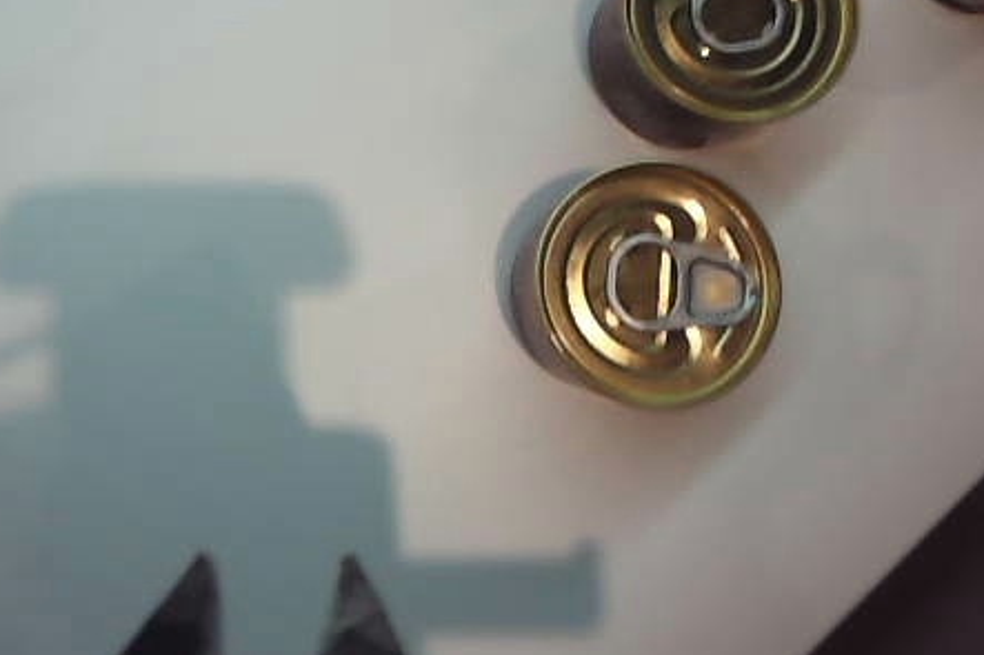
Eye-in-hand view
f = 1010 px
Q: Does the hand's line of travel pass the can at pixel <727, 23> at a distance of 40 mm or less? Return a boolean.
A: false
